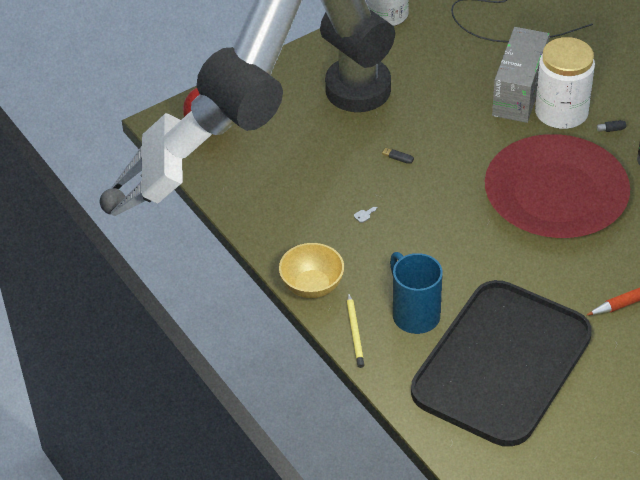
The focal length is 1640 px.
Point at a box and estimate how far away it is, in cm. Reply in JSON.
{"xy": [519, 75], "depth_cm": 262.2}
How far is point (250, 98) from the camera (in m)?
2.233
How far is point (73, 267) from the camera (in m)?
2.281
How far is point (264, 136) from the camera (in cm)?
265.8
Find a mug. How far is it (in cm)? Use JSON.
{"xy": [416, 292], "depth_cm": 230.7}
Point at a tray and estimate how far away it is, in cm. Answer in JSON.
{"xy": [501, 362], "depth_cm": 233.2}
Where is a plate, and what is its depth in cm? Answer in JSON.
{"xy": [557, 186], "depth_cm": 256.0}
